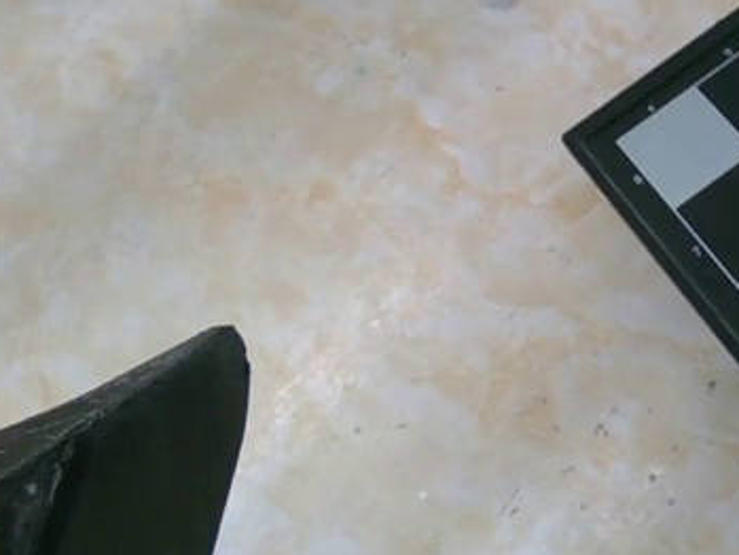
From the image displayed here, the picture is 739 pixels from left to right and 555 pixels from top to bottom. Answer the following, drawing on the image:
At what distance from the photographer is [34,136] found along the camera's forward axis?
19.10 inches

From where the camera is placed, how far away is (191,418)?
13.2cm

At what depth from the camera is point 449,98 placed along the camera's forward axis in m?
0.388

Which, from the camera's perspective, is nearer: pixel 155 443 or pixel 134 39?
pixel 155 443

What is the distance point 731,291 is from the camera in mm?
289

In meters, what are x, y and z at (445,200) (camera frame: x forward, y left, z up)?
(0.372, -0.032, 0.031)

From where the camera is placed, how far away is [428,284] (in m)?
0.363

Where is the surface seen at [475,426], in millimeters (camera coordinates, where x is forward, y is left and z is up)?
(335, -39, -54)

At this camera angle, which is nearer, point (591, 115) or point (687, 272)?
point (687, 272)

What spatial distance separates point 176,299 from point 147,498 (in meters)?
0.299

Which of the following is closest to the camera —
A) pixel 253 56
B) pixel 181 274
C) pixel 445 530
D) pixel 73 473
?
pixel 73 473

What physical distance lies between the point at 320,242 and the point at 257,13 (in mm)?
133

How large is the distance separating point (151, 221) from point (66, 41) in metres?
0.131

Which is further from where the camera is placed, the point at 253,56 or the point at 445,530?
the point at 253,56

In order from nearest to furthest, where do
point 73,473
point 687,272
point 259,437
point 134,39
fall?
1. point 73,473
2. point 687,272
3. point 259,437
4. point 134,39

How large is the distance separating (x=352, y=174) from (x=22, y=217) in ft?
0.561

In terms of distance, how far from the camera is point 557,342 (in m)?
0.331

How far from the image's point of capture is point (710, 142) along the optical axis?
30.9 centimetres

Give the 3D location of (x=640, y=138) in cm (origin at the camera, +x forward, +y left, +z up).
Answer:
(32.2, -9.9, 5.0)

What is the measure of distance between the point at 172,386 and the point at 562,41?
293 millimetres

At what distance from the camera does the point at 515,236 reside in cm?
35.3

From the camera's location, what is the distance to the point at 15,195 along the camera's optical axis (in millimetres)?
475

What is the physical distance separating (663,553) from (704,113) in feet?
0.503
